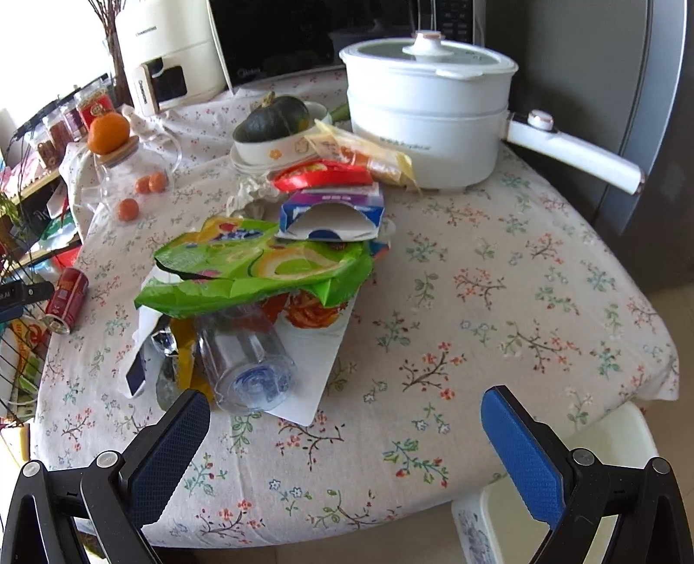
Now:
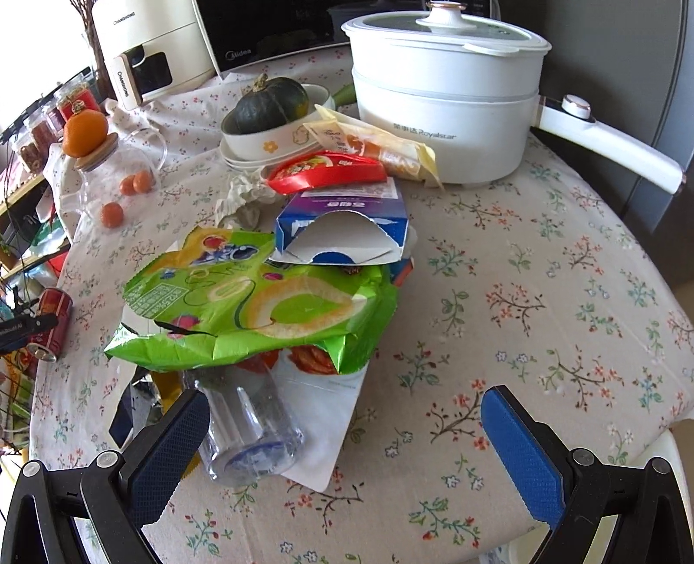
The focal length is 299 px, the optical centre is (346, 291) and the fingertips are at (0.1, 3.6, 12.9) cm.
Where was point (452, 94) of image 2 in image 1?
[427, 112]
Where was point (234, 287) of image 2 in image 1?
[247, 253]
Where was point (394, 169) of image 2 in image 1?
[379, 176]
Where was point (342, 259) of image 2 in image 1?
[332, 236]
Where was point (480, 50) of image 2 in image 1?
[448, 75]
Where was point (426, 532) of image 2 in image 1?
[399, 469]
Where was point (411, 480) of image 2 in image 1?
[385, 423]
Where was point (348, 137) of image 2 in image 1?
[341, 148]
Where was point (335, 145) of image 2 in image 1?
[330, 154]
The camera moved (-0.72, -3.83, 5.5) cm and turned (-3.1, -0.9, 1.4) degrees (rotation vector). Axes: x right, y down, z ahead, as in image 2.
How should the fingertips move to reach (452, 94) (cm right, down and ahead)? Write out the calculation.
In image 1: (427, 112)
Lens distortion: too large to triangulate
Depth ≈ 21.9 cm
Right of the camera ≈ 9.7 cm
Down from the camera ≈ -18.1 cm
Offset = (right, down, depth) - fingertips = (9.7, -18.1, 21.9) - (0.1, 3.6, 12.9) = (9.6, -21.7, 9.0) cm
Is that point where the fingertips would close? no
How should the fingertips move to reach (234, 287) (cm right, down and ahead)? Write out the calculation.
In image 1: (247, 253)
Lens distortion: small
Without the rotation = (247, 253) rotated by (3.1, 0.9, -1.4) degrees = (250, 239)
Shift in y = 239 - 287 = -48 px
Pixels from centre = 239 - 291 = -52 px
Depth = (focal length · move down - pixels from centre · move ahead) / shift = (299 · (-3.83) - (-52) · 5.5) / (-48) = (-1145.17 - (-286)) / (-48) = -859.17 / (-48) = 17.9 cm
Right of the camera ≈ -7.1 cm
Down from the camera ≈ -0.2 cm
Offset = (right, down, depth) - fingertips = (-7.1, -0.2, 17.9) - (0.1, 3.6, 12.9) = (-7.2, -3.8, 5.0) cm
Is that point where the fingertips would close? no
